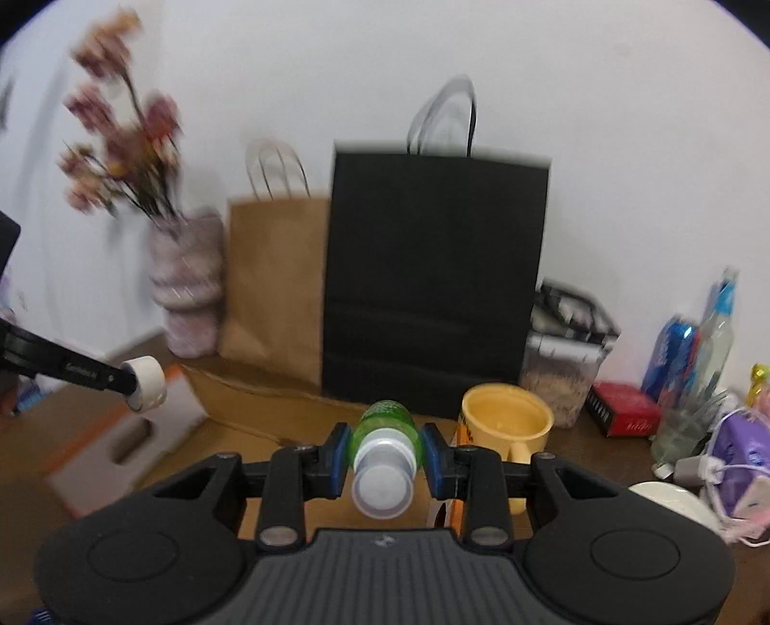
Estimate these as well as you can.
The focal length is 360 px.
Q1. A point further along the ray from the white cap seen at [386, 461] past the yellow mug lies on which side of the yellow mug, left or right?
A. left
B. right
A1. B. right

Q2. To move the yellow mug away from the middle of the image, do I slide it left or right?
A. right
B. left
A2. A. right

